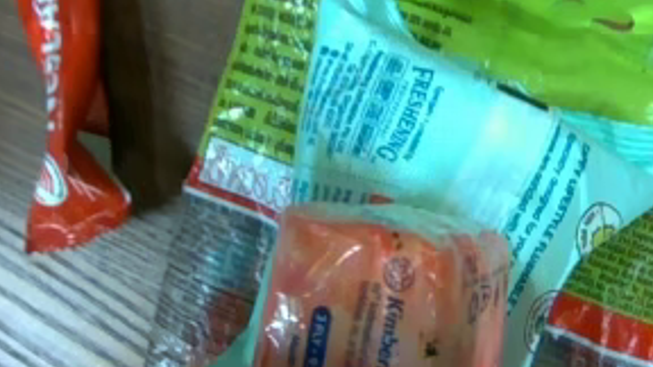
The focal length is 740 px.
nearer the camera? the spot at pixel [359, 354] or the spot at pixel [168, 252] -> the spot at pixel [359, 354]
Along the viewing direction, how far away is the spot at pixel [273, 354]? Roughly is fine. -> approx. 10 cm
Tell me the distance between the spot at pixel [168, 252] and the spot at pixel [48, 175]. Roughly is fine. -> approx. 4 cm
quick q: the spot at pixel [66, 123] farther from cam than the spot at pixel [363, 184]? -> yes
